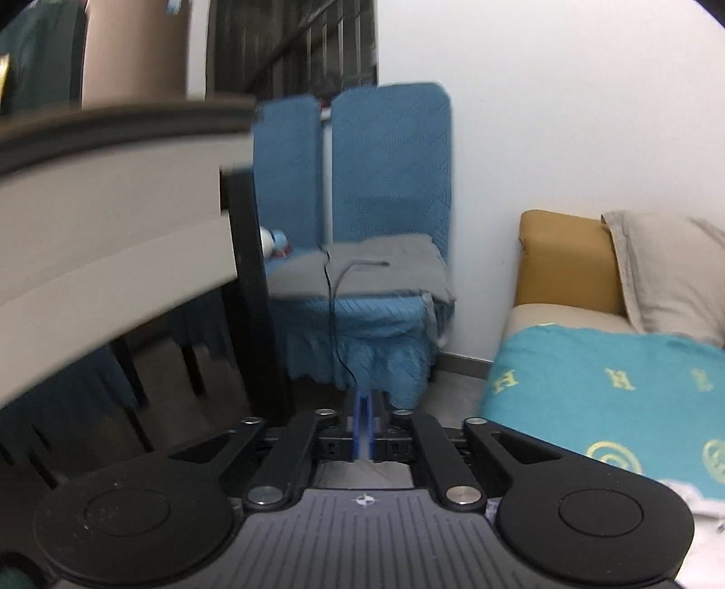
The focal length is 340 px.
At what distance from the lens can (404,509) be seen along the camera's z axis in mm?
57

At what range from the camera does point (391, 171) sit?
33.14 inches

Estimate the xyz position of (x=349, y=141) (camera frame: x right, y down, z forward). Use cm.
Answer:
(-5.5, -47.9, 84.2)

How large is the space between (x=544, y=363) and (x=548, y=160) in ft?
1.82

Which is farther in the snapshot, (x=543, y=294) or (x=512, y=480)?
(x=543, y=294)

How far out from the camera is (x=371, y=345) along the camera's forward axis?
25.07 inches

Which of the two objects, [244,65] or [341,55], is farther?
[244,65]

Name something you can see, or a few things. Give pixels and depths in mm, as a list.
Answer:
- blue-covered chair [385, 190]: 866 mm
- grey cloth [363, 267]: 667 mm

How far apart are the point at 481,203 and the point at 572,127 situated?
0.33 m

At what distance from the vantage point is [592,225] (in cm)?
61.9

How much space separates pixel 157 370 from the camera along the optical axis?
98.1cm

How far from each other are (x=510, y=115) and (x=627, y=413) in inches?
28.49

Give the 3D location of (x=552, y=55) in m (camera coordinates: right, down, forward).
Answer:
(0.459, -0.654, 0.564)

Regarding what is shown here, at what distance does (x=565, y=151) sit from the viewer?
0.66m

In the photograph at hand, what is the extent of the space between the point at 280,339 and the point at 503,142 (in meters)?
0.71

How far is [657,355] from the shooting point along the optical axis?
415 millimetres

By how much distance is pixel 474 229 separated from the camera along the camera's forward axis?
0.85 m

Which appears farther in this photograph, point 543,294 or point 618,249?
point 543,294
